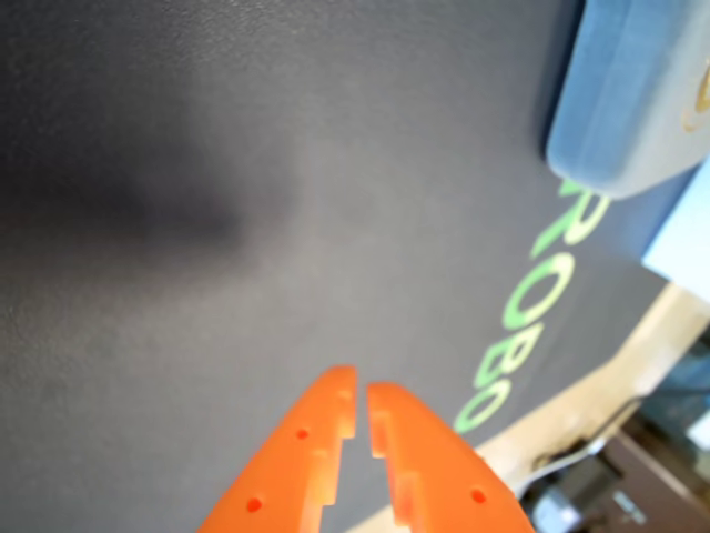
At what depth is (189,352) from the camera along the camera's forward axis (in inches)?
5.42

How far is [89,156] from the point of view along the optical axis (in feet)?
0.30

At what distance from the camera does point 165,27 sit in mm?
85

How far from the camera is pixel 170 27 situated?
0.09 meters

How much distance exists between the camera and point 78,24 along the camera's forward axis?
0.251 ft

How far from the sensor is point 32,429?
0.12 metres

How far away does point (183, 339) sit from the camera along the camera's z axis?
13.3 centimetres
